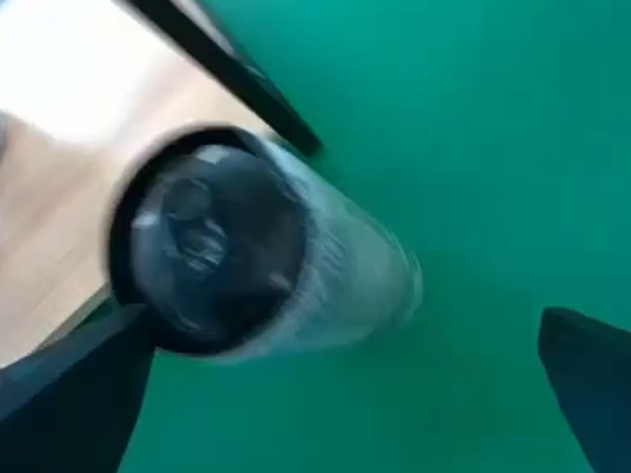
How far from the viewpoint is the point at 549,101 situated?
25.1cm

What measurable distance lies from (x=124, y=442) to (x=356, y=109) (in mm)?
223

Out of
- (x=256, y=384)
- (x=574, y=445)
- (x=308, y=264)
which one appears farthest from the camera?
(x=256, y=384)

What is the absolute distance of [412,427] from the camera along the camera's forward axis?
247 mm

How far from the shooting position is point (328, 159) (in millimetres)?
282

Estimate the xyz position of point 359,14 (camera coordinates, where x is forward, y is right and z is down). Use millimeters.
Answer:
(290, 24, -121)

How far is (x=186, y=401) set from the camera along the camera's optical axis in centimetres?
28.7

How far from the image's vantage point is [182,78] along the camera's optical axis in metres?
0.268

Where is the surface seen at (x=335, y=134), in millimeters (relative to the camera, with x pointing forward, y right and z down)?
(283, 10, -54)

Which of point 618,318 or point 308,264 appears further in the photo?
point 618,318

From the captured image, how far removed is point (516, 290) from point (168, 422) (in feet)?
0.634

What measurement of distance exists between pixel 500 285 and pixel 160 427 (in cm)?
19.4

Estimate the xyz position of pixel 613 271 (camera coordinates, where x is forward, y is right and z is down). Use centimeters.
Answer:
(23.1, 12.7, 1.5)

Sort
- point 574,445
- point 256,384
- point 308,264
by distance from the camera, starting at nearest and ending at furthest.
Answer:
point 308,264 < point 574,445 < point 256,384

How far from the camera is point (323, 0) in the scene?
0.981ft

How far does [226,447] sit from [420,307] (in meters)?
0.124

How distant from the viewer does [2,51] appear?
0.316 metres

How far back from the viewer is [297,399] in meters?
0.267

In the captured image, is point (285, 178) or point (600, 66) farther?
point (600, 66)

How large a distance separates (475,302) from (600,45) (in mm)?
131

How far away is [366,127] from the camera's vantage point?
0.278m

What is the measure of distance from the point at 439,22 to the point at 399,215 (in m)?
0.102
